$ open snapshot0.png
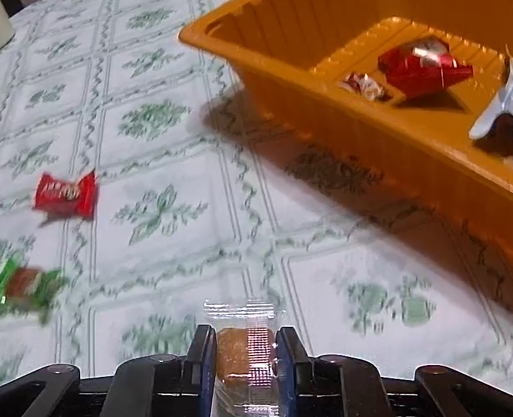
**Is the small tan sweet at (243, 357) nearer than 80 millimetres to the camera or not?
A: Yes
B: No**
B

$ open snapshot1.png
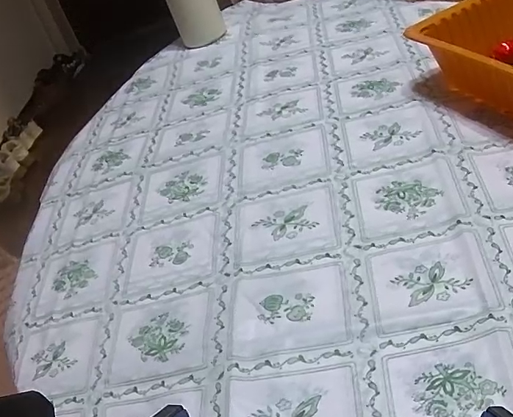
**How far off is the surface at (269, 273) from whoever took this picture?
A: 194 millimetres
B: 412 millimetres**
B

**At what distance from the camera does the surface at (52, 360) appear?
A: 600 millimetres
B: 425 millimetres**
B

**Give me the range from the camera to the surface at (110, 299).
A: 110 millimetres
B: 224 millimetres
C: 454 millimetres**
C

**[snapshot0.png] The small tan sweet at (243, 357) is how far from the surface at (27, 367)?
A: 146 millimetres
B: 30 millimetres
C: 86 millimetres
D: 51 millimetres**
A

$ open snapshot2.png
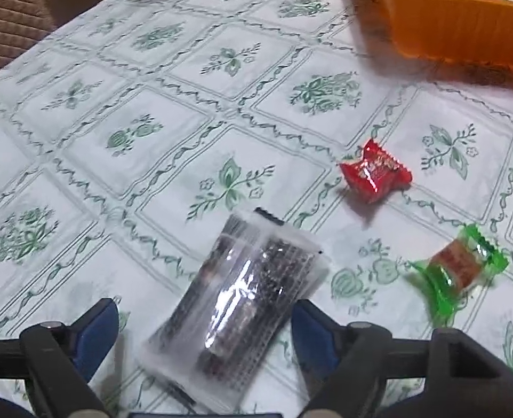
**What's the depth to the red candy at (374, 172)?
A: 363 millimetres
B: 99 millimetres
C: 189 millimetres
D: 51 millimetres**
C

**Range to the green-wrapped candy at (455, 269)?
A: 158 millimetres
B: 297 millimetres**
A

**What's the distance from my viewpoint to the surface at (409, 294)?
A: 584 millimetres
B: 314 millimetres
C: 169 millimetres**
C

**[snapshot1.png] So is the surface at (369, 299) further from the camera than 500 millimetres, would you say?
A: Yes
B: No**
B

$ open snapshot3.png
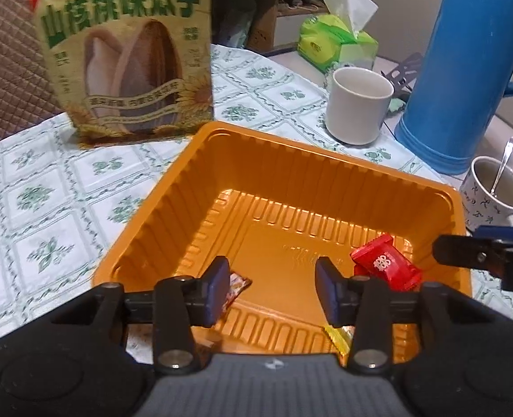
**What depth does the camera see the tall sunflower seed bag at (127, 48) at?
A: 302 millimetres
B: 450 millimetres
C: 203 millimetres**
A

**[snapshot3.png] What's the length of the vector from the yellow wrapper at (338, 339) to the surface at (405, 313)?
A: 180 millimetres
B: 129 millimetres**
A

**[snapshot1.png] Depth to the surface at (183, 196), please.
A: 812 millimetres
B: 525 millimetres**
B

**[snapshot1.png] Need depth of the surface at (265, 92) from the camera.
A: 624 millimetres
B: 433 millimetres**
A

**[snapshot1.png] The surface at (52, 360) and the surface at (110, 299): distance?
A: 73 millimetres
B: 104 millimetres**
A

